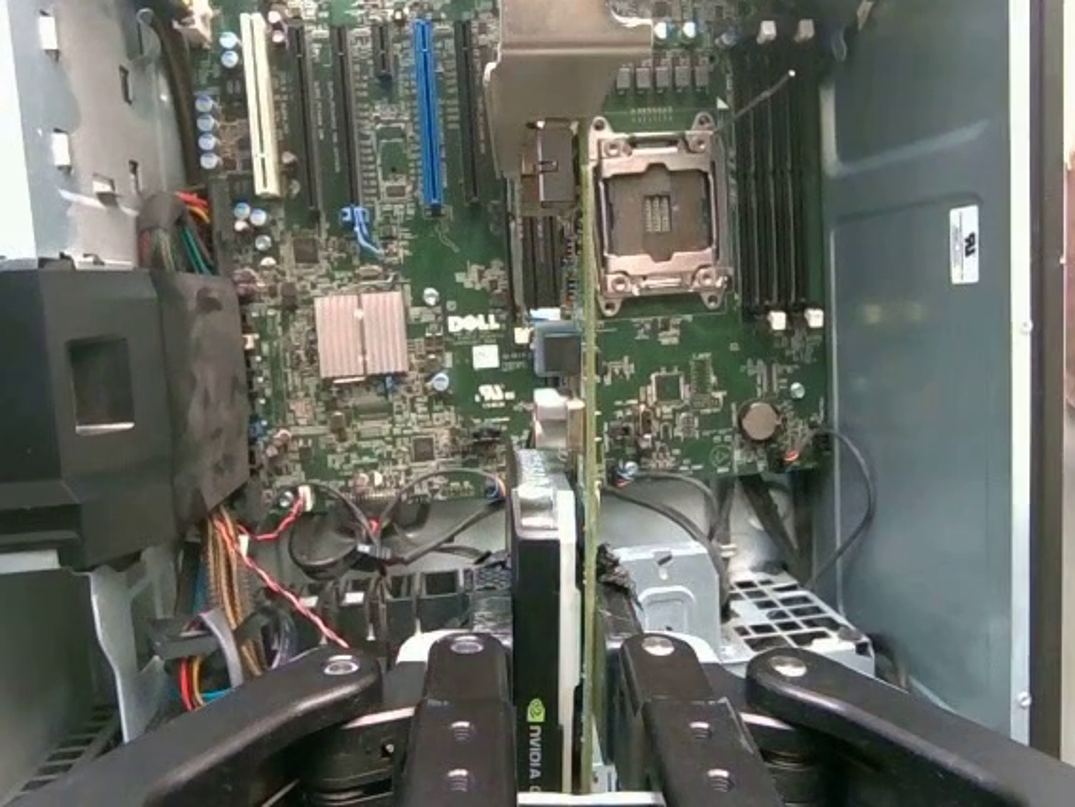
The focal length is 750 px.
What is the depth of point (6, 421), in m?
0.23
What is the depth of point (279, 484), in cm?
38.8
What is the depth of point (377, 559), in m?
0.35
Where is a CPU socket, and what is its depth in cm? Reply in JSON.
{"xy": [659, 182], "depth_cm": 38.8}
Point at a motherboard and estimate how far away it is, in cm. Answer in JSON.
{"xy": [411, 281], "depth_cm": 38.4}
